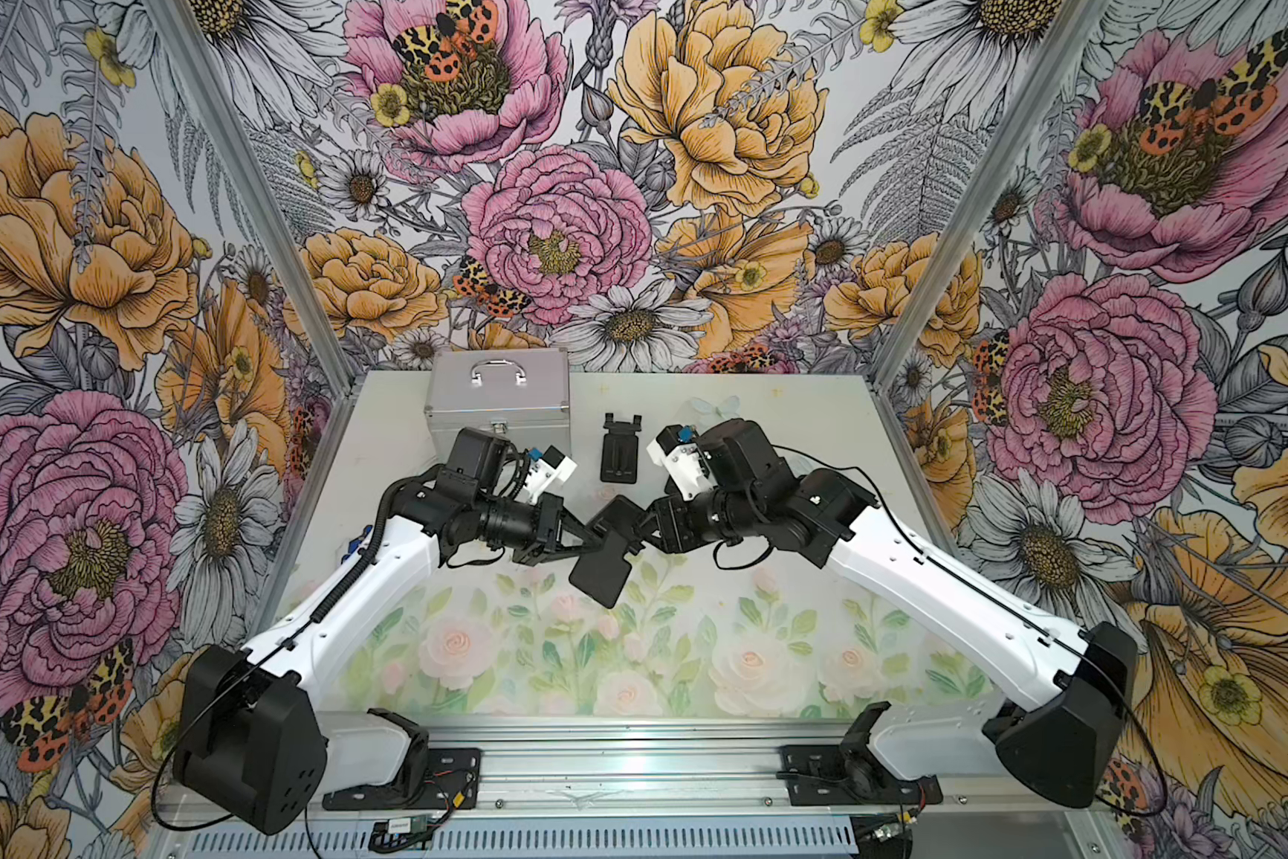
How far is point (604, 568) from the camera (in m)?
0.728
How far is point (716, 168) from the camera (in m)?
0.930
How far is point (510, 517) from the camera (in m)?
0.670
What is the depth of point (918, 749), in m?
0.584
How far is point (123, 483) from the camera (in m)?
0.681
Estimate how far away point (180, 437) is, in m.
0.778
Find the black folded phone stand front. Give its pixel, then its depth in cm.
(620, 448), 102.9 cm
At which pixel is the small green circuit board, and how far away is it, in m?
(415, 830), 0.715 m
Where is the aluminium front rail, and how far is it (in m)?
(563, 777), 0.771 m
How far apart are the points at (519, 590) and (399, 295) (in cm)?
62.0
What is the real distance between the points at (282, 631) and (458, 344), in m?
0.838
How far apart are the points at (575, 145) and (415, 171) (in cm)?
26.7
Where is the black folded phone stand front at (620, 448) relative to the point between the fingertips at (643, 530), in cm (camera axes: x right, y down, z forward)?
-1.6, -9.9, 28.6
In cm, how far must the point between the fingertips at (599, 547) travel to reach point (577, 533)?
3.5
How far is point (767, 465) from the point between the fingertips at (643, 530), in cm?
22.7
